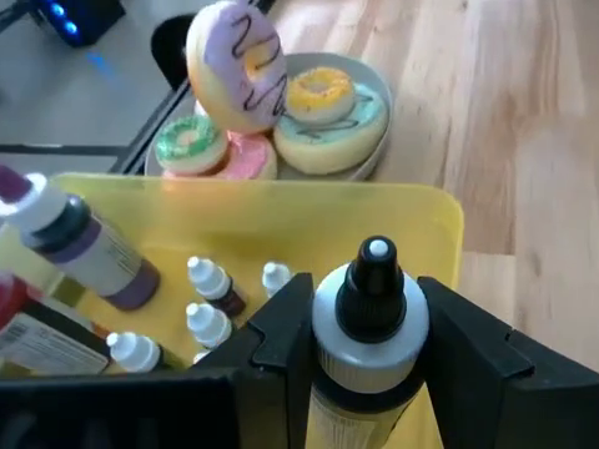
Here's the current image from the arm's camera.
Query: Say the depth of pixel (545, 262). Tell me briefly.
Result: The distance between the lens and pixel (545, 262) is 20.0 cm.
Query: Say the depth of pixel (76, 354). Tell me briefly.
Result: The distance between the lens and pixel (76, 354) is 22.7 cm.
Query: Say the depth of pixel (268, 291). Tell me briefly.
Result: The distance between the lens and pixel (268, 291) is 20.0 cm.
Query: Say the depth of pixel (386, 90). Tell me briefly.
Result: The distance between the lens and pixel (386, 90) is 29.5 cm.
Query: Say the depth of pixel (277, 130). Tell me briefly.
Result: The distance between the lens and pixel (277, 130) is 28.7 cm.
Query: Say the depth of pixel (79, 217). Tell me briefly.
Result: The distance between the lens and pixel (79, 217) is 21.9 cm.
